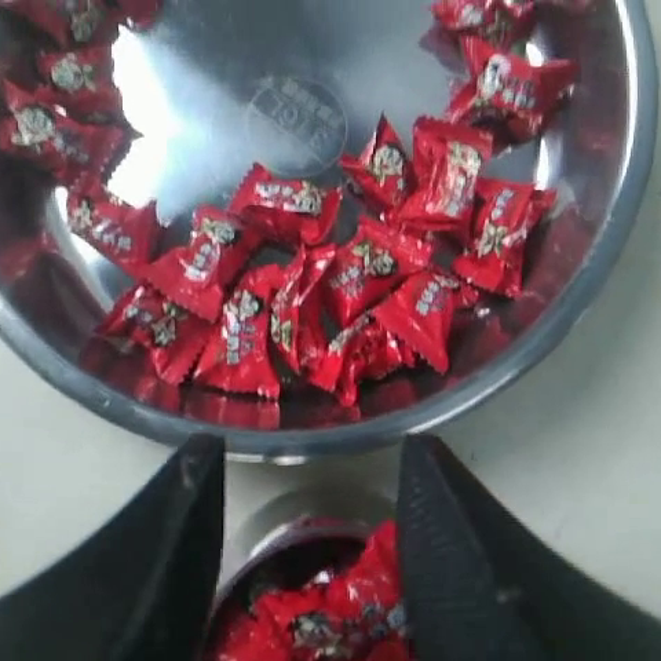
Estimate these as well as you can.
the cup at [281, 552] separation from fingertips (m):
0.046
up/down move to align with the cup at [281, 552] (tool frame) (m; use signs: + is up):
-0.038
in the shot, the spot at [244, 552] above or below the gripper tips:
below
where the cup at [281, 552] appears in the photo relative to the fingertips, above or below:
below
